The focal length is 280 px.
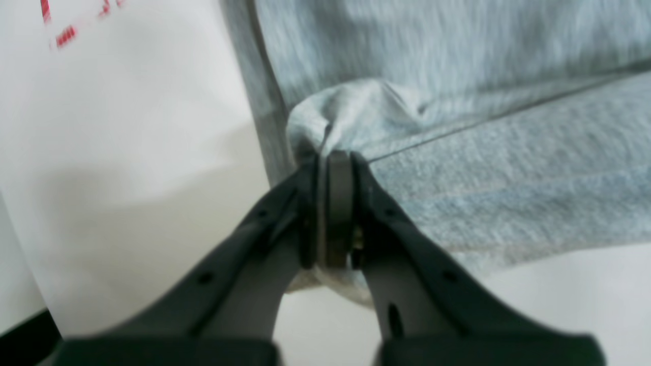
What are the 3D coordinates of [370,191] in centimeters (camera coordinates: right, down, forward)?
(1.4, 0.2, 9.6)

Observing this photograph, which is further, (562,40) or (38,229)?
(38,229)

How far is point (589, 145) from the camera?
0.111m

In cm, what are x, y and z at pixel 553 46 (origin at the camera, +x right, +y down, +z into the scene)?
(8.9, -5.6, 11.0)

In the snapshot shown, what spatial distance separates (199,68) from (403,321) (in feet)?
0.595

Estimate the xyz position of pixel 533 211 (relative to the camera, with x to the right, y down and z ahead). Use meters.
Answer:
(0.090, 0.011, 0.122)

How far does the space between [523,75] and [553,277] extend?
9.8 centimetres

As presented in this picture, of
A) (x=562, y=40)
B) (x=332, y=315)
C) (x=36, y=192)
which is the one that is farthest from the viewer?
(x=36, y=192)

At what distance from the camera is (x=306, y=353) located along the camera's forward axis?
190 millimetres

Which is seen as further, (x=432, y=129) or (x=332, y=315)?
(x=332, y=315)

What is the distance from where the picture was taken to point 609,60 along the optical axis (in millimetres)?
107

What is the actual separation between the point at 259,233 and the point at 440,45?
11.1 cm

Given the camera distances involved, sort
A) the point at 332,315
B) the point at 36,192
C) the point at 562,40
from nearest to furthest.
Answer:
1. the point at 562,40
2. the point at 332,315
3. the point at 36,192

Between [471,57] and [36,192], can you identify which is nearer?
[471,57]

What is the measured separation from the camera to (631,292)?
0.415ft

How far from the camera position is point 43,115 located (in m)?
0.230

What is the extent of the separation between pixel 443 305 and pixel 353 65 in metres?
0.114

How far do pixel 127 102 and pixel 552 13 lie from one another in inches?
9.97

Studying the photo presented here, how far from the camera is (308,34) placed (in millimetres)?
139

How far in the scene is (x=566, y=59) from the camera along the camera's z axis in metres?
0.110

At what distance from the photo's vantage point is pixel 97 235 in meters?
0.234

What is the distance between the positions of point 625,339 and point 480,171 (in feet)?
0.369

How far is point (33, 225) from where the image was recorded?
0.262 m
